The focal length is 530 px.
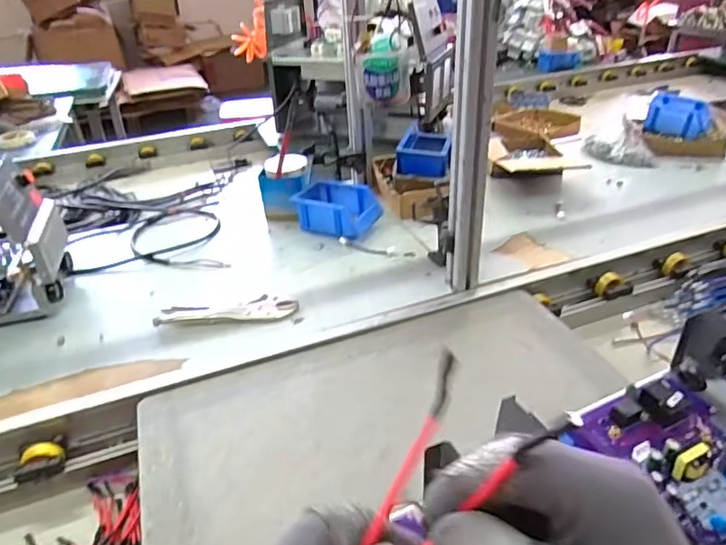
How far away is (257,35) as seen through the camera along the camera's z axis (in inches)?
60.68

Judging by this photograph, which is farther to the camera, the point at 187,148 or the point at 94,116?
the point at 94,116

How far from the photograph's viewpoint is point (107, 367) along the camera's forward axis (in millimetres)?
739

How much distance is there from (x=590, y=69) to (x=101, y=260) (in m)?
2.016

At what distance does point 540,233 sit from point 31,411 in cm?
86.4

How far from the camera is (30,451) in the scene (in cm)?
65.7

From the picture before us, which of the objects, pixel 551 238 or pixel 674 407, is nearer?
pixel 674 407

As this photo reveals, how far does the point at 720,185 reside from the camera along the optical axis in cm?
118.3

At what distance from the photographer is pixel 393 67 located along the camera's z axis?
0.584 m

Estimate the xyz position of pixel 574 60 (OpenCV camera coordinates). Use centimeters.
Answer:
(84.1, -84.4, 210.0)

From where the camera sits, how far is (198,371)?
2.396ft

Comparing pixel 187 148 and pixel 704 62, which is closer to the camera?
pixel 187 148

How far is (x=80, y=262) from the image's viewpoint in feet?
3.224

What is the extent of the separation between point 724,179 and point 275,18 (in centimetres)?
119.4

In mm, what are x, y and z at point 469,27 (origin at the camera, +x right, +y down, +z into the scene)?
(131, -301, 650)

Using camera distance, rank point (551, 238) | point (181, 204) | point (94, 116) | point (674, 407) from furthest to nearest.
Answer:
point (94, 116), point (181, 204), point (551, 238), point (674, 407)

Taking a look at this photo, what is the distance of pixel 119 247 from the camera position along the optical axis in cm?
103.9

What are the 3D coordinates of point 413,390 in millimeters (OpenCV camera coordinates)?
(66, 153, 688)

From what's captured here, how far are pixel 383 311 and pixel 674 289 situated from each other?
0.528m

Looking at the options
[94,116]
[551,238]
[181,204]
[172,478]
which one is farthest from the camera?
[94,116]

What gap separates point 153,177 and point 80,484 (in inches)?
41.87

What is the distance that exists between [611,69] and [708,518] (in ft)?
7.206

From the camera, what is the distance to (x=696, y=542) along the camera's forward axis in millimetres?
361
